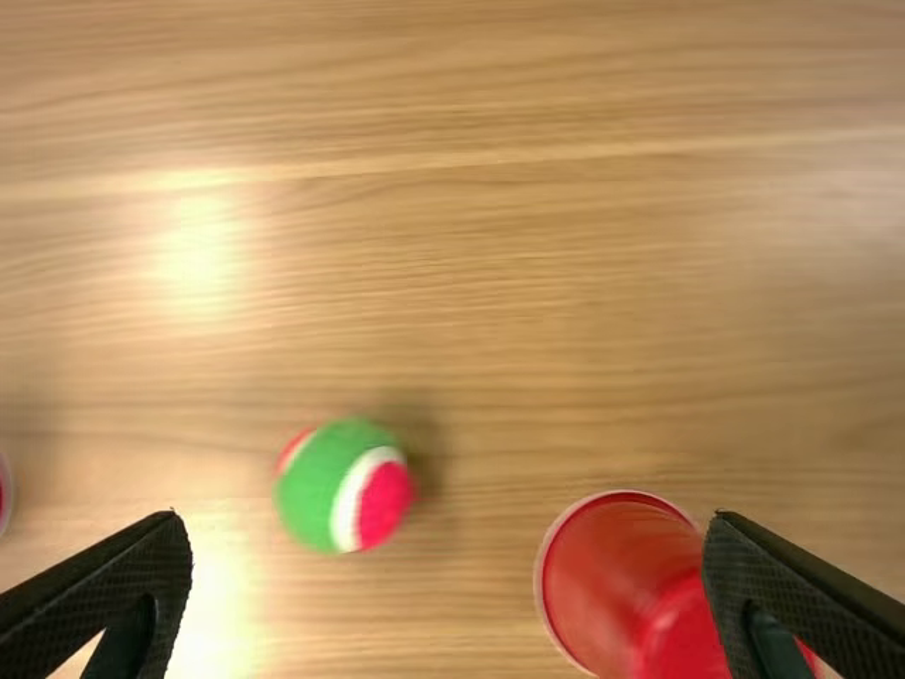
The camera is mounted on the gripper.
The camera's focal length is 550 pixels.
Measured point to point, the red cup seen at 624,607 and the ball seen at 344,494 are twelve centimetres apart.
Seen from the camera, the red cup seen at 624,607 lies at a depth of twenty centimetres.
The estimated width of the ball seen at 344,494 is six centimetres.
In this image, the depth of the ball seen at 344,494 is roughly twenty-four centimetres.
